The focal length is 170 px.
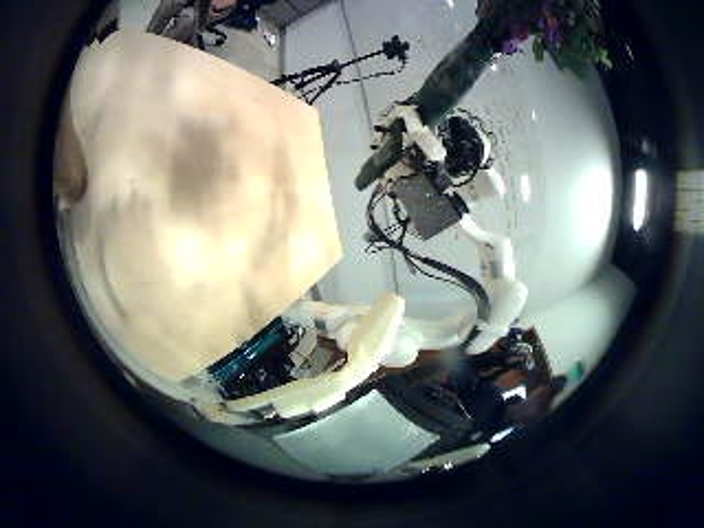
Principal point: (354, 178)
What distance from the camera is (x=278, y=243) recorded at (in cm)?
46.4

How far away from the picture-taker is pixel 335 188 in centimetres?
132.2

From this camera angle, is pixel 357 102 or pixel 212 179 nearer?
pixel 212 179

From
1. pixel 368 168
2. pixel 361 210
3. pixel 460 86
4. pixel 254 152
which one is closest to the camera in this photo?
pixel 460 86

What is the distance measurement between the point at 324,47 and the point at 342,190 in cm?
139.4

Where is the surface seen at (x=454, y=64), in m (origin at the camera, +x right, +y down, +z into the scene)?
(0.095, -0.107, 0.122)

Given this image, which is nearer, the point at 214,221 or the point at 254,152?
the point at 214,221

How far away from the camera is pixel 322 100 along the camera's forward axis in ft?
4.453

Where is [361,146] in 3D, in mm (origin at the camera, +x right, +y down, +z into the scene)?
(58, -246, 1266)

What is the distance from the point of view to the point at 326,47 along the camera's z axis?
1.343m

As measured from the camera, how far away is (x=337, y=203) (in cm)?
131.9

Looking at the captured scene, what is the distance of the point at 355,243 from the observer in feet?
4.207

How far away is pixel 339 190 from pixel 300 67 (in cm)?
130.2

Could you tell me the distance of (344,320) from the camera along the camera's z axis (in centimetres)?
37.7

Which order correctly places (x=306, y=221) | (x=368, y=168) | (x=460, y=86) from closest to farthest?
(x=460, y=86), (x=368, y=168), (x=306, y=221)

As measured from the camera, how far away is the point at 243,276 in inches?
12.86

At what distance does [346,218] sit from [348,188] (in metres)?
0.247

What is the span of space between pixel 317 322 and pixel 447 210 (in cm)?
52.2

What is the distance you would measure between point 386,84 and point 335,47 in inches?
26.91

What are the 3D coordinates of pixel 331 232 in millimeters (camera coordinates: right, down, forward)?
(-111, 255, 766)

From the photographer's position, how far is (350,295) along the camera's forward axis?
129.3cm

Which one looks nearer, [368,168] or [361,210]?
[368,168]

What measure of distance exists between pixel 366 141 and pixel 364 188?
1031 mm
